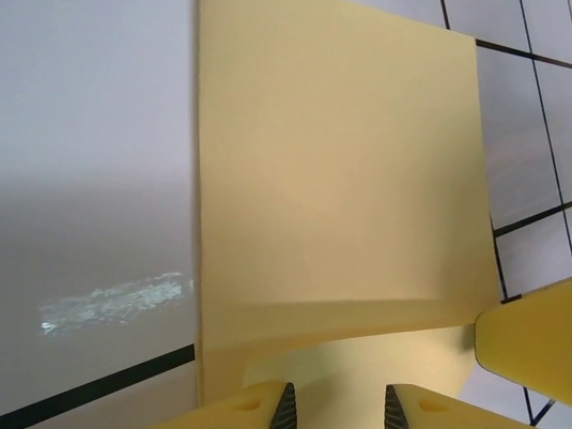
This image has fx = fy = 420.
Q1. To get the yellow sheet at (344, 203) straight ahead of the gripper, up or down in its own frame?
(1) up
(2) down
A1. (1)

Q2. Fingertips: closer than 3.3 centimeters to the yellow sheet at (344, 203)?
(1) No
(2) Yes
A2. (1)

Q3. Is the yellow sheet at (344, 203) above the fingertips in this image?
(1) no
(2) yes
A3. (2)

